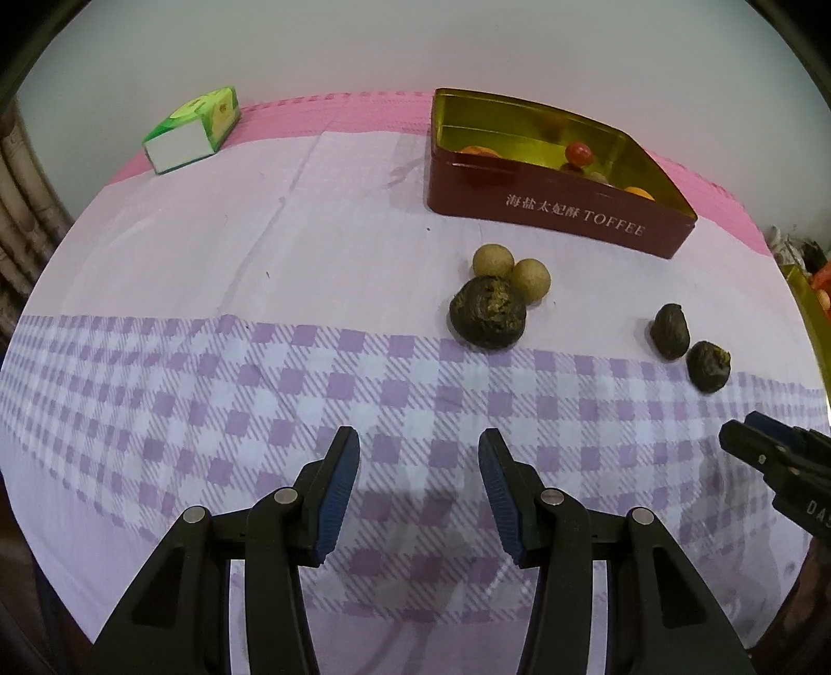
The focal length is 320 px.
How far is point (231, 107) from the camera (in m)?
0.29
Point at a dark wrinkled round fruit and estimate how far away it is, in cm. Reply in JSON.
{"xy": [488, 310], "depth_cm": 14.7}
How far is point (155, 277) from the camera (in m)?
0.18
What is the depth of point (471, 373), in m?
0.16
